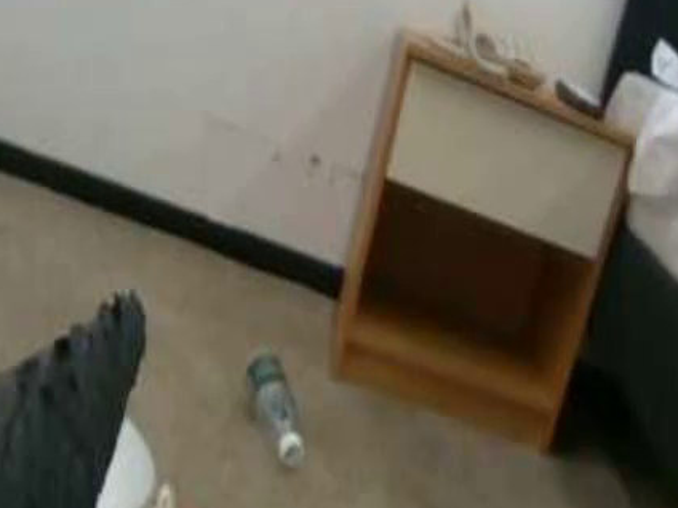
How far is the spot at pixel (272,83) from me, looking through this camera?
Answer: 154.4 cm
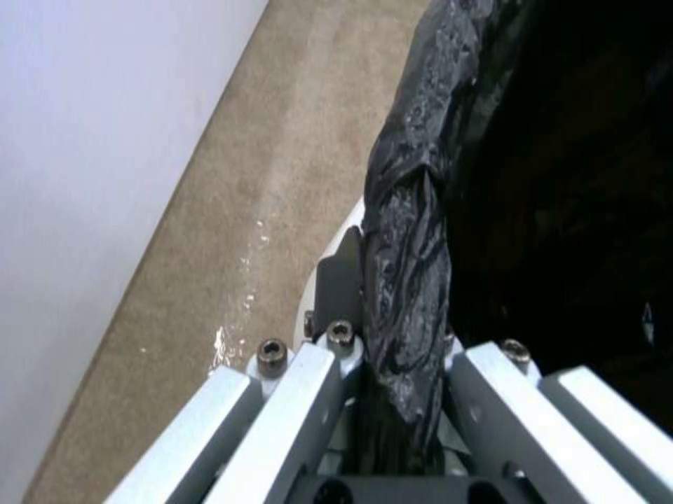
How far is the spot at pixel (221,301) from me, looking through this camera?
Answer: 51.4 cm
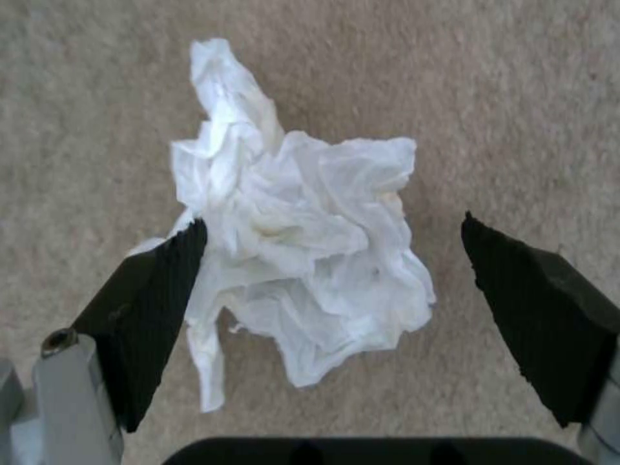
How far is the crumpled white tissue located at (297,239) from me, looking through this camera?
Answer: 11.1 cm
